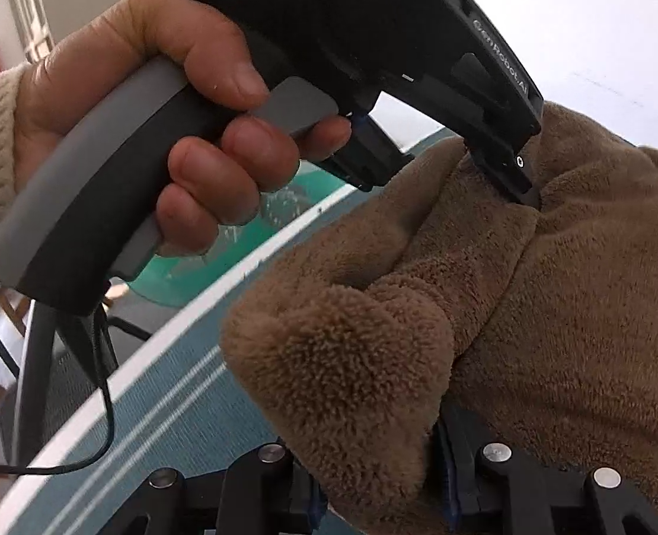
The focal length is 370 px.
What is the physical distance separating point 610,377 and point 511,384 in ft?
0.110

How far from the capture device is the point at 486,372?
0.108 m

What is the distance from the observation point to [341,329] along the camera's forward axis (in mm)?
69

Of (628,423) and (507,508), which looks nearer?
(507,508)

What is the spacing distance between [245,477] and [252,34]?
121 millimetres

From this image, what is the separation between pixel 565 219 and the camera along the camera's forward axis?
0.131 meters

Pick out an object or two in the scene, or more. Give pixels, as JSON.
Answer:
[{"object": "black cable", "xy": [109, 419]}]

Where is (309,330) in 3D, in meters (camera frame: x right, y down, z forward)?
(-0.004, 0.012, 0.069)

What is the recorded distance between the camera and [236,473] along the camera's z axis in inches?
2.61

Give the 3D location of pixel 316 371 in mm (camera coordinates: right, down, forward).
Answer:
(-3, 20, 68)

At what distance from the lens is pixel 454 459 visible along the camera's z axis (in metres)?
0.069

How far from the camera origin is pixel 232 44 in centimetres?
8.9

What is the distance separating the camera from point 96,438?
231mm

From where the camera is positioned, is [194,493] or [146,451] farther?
[146,451]

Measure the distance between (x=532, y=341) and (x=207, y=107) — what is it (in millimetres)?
129

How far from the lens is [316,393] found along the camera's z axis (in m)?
0.068

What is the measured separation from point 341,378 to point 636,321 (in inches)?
4.14

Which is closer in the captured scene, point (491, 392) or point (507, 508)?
point (507, 508)
